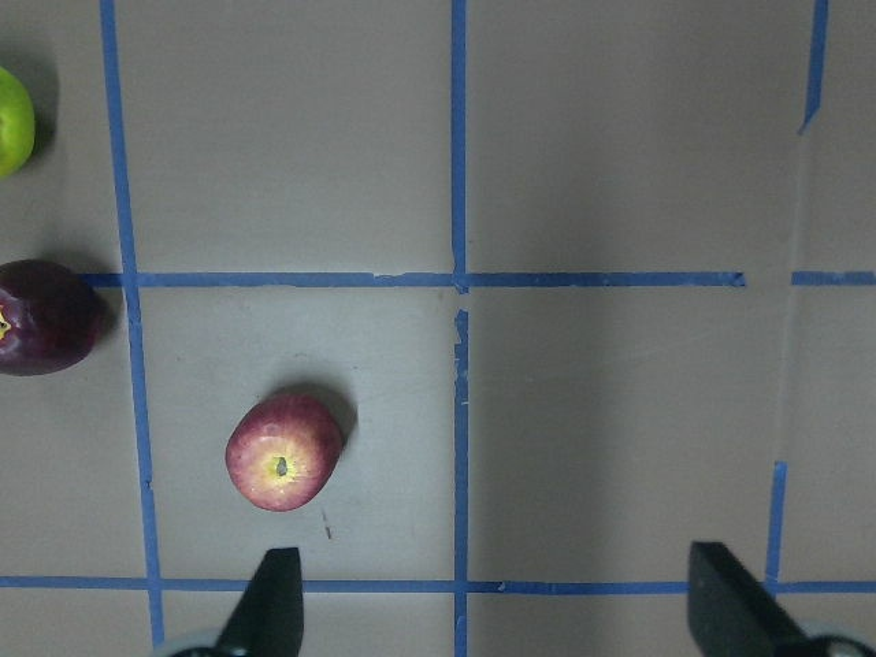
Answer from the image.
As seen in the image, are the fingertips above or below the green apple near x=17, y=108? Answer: below
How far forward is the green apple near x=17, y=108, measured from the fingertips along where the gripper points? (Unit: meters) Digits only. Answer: 0.263
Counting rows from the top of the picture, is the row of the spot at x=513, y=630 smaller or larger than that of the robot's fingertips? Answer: larger
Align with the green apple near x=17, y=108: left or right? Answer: left
